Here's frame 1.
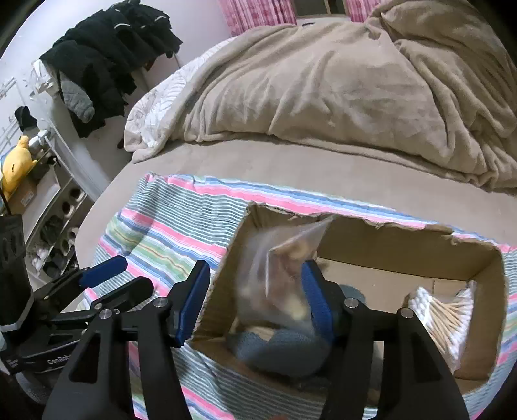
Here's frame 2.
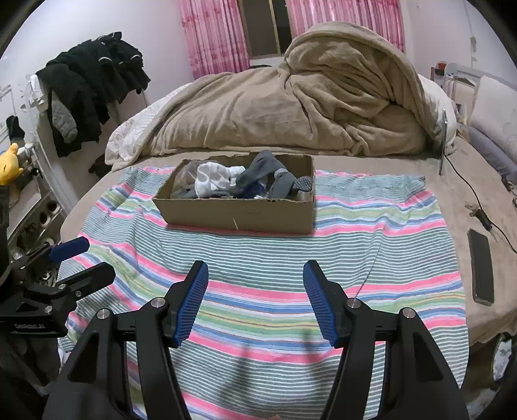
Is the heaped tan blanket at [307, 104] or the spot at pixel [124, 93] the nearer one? The heaped tan blanket at [307, 104].
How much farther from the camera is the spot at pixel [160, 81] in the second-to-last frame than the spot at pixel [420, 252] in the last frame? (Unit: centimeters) 104.8 centimeters.
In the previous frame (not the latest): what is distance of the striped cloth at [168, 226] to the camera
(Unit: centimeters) 29.2 centimeters.
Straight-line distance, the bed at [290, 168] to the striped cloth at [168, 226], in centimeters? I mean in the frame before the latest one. 22.2 centimeters.
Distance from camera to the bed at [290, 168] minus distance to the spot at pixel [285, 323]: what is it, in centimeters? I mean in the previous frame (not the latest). 20.6 centimeters.
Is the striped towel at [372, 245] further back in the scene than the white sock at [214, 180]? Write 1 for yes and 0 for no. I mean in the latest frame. 0
